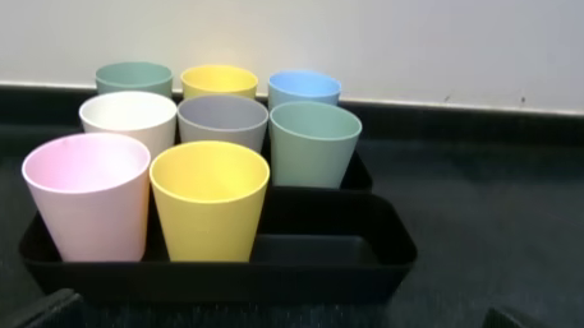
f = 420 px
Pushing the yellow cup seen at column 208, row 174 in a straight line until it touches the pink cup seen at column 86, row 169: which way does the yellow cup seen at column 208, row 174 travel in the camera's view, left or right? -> Left
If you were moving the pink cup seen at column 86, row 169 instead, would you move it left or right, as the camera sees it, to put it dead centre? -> Right
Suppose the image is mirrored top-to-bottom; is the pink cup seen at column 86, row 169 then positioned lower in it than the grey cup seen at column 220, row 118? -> No
